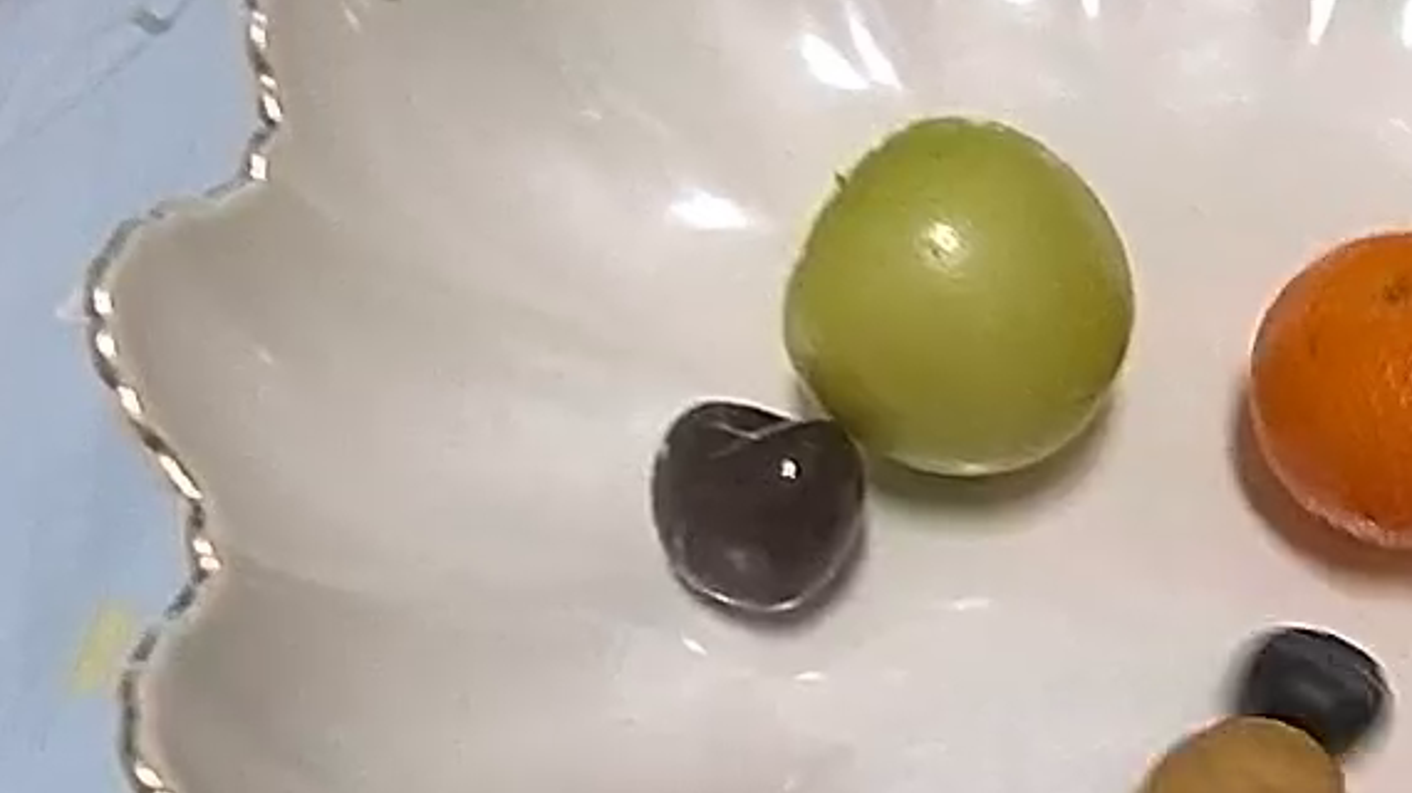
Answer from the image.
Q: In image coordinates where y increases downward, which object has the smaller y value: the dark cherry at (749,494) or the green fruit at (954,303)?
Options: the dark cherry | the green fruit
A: the green fruit
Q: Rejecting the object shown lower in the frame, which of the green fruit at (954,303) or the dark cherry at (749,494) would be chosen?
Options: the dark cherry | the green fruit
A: the green fruit
